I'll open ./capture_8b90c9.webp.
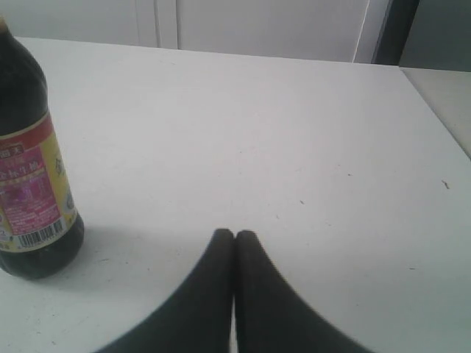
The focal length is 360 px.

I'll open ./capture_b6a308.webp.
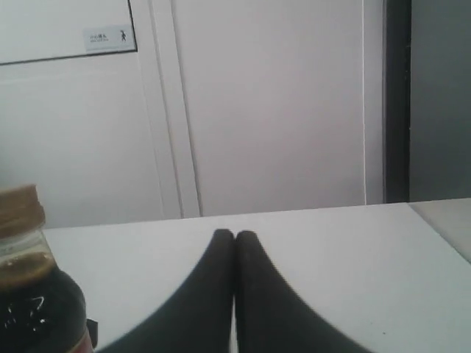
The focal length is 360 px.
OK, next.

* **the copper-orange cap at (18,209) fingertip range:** 169 mm
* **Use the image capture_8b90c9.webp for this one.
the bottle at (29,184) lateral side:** Left
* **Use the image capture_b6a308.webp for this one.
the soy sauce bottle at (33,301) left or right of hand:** Left
